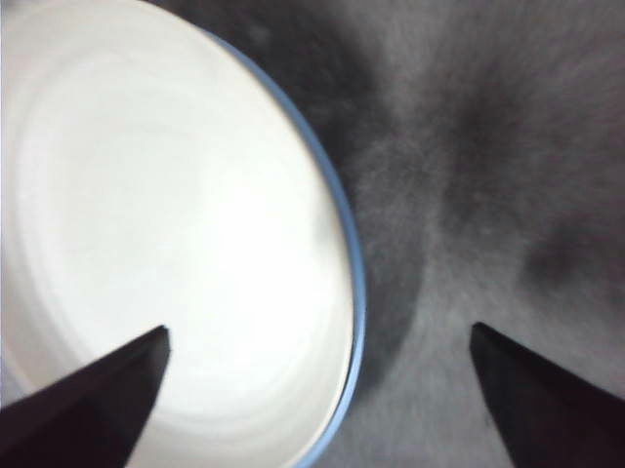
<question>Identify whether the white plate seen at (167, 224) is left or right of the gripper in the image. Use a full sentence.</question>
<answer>To center on the white plate seen at (167, 224), the arm must translate left.</answer>
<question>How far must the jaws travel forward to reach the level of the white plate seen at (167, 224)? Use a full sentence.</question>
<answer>Counting only the direction the gripper points, the white plate seen at (167, 224) is ahead of the jaw tips by 8 centimeters.</answer>
